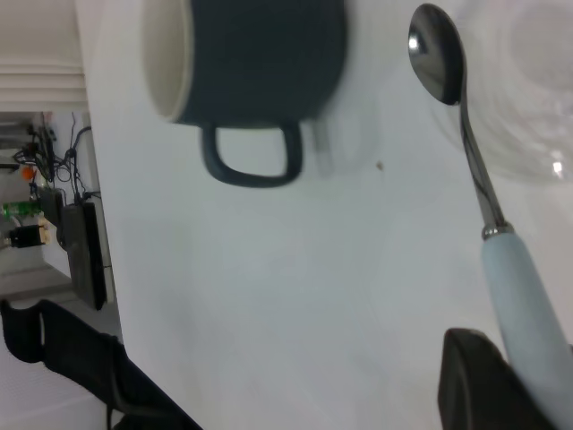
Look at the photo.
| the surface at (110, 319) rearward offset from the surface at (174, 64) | 207.7 centimeters |
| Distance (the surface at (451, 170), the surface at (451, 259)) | 3.9 centimeters |
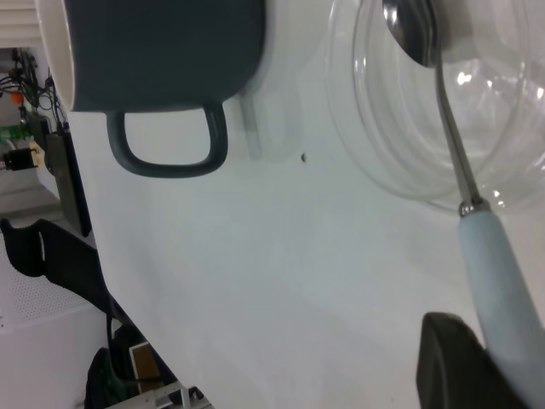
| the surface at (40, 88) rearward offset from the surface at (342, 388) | 137.6 centimeters |
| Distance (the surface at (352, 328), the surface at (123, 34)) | 15.8 centimeters |
